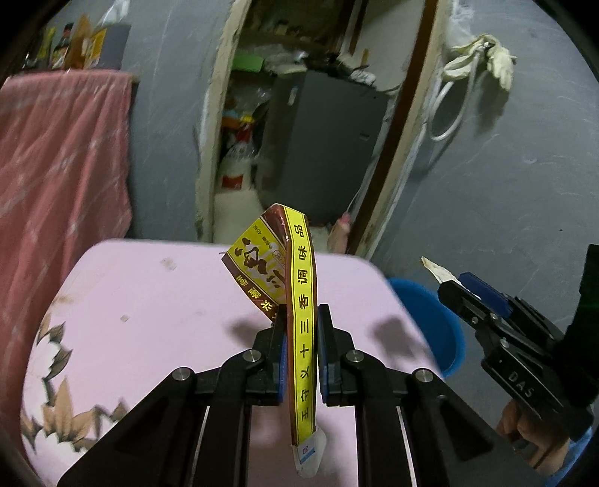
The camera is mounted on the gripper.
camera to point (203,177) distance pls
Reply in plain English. Approximately 62.5 cm.
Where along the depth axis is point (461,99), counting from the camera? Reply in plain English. The camera is 55.0 cm from point (461,99).
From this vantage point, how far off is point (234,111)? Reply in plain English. The depth is 123.9 cm.
